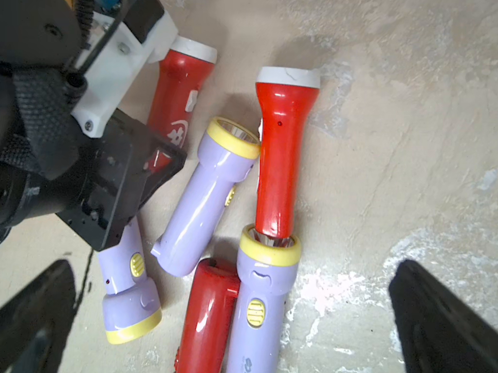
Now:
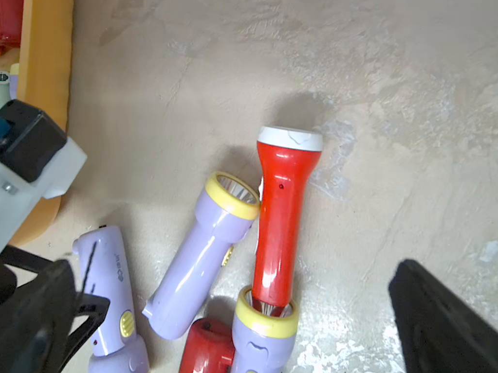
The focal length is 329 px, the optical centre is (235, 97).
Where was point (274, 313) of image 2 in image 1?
[276, 244]
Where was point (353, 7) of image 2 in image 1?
out of view
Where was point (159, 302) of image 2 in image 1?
[166, 241]
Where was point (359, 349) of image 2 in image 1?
[360, 280]
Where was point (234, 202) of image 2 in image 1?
[235, 142]
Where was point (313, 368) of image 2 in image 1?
[316, 299]
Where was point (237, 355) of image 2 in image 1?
[242, 286]
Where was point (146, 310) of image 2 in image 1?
[154, 250]
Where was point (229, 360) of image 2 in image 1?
[235, 292]
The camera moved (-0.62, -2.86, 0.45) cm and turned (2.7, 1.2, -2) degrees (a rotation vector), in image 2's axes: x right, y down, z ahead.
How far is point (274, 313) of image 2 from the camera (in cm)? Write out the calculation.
Match in image 1: (276, 244)
Lens distortion: small, but non-square pixels can throw off triangulation
Depth by eye ~ 23.5 cm
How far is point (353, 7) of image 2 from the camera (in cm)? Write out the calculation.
Match in image 1: out of view, so can't triangulate
Depth by eye ~ 27.1 cm
